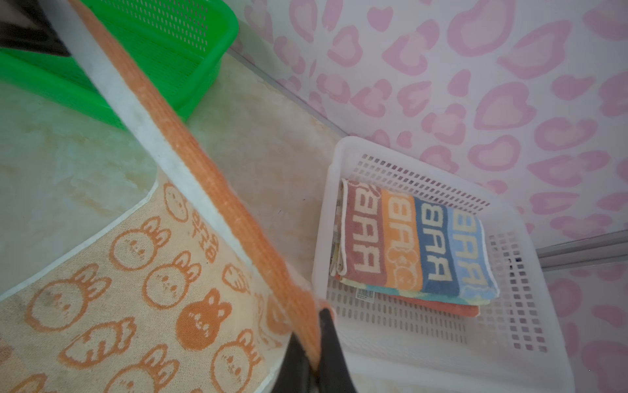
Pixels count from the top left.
Q: After spinning the image half a turn, is the towel at column 413, row 251 on the left-hand side?
A: yes
Q: Poking the towel at column 413, row 251 so it moves away from the image's vertical centre line: left or right side?
A: left
